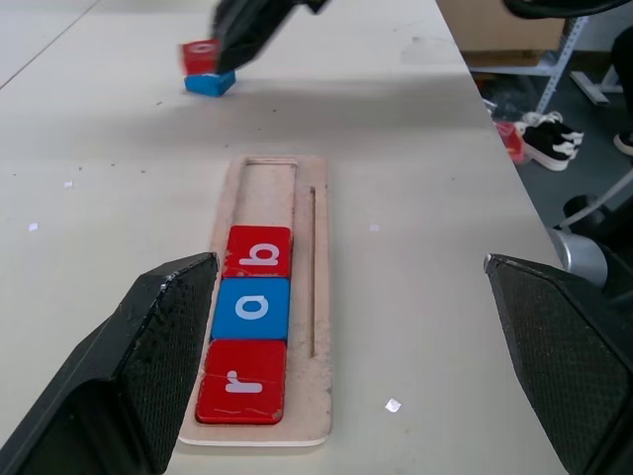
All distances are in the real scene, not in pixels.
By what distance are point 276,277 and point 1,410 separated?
0.113 meters

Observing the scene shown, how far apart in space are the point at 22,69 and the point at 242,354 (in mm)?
319

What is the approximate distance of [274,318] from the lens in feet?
0.539

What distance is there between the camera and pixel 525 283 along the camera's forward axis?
0.272 ft

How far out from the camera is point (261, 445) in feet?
0.452

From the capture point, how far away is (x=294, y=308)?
17.2cm

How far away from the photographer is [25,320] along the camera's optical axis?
0.166m

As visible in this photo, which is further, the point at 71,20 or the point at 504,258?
the point at 71,20

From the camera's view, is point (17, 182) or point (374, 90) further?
point (374, 90)

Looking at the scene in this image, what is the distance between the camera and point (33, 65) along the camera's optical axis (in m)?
0.317

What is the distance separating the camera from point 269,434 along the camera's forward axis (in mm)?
139

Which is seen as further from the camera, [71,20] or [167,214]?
[71,20]

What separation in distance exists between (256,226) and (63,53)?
0.279m

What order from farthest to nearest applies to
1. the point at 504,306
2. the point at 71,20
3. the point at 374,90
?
the point at 71,20 > the point at 374,90 > the point at 504,306

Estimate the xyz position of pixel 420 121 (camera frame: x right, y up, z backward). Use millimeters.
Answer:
(76, 86, -284)

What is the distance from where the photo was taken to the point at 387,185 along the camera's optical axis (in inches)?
9.25

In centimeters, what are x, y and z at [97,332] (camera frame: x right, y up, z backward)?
(-3.7, -1.6, -6.4)

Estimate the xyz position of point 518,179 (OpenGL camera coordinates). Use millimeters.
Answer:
(127, 37, -245)

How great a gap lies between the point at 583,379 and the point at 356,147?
0.696 feet

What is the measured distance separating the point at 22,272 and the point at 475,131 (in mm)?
287

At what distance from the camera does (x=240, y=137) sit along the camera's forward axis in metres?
0.261

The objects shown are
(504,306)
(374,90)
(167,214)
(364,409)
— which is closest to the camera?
(504,306)

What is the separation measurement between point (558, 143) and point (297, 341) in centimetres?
146.5
